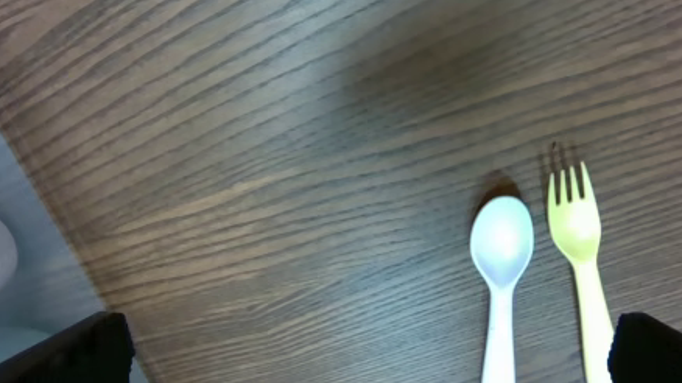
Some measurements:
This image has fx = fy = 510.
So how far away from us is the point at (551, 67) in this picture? 23 centimetres
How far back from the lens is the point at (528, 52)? 23 centimetres
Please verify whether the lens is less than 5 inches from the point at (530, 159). no
